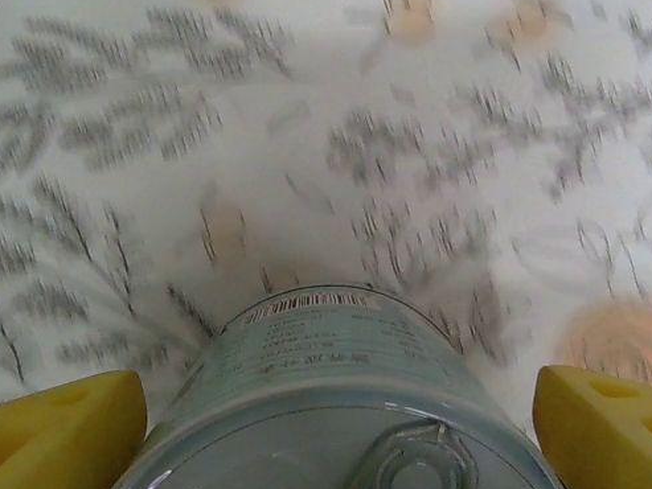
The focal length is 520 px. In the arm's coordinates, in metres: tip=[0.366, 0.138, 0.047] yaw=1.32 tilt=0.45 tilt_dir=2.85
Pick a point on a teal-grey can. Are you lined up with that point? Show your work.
Teal-grey can: at (331, 358)
Where the gripper would land: (341, 394)
Error right in the image: about -0.001 m
Error up in the image: about 0.013 m
Image right, in the arm's axes = (cos(yaw), sin(yaw)) = (cos(1.32), sin(1.32)) = (0.248, 0.969)
Image up, in the arm's axes = (-sin(yaw), cos(yaw)) = (-0.969, 0.248)
Move = error right * image right + error up * image up = -0.001 * (0.248, 0.969) + 0.013 * (-0.969, 0.248) = (-0.013, 0.002) m
Target = tip + move = (0.366, 0.138) + (-0.013, 0.002) = (0.353, 0.140) m
Distance to move = sqrt((-0.013)^2 + 0.002^2) = 0.013 m
Lined up (within 0.02 m)? 0.013 < 0.02, so yes
